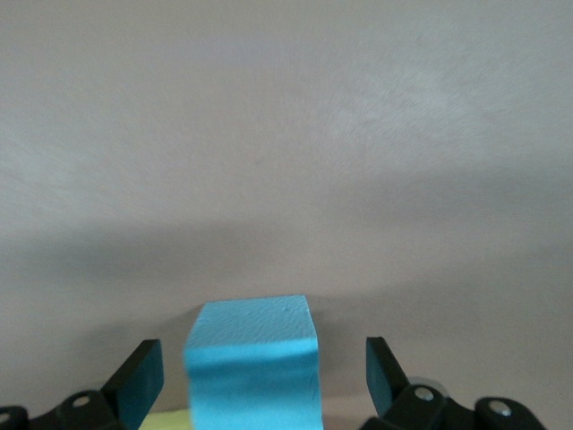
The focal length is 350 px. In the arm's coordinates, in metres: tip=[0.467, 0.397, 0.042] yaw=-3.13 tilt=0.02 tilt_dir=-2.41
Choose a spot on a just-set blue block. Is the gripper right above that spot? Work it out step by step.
Just-set blue block: pixel (252, 363)
Going straight down, the gripper lands at: (265, 342)
Gap right in the picture ~ -0.005 m
Gap up in the picture ~ -0.003 m
Picture right, in the arm's axes = (cos(yaw), sin(yaw)) = (cos(-3.13), sin(-3.13)) = (-1.000, -0.012)
Picture up, in the arm's axes = (-sin(yaw), cos(yaw)) = (0.012, -1.000)
Move = gap right * picture right + gap up * picture up = -0.005 * (-1.000, -0.012) + (-0.003) * (0.012, -1.000) = (0.005, 0.003) m
Target = tip + move = (0.467, 0.397) + (0.005, 0.003) = (0.472, 0.400) m
Distance to move = sqrt(0.005**2 + 0.003**2) = 0.006 m
Lined up (within 0.02 m)? 0.006 < 0.02, so yes
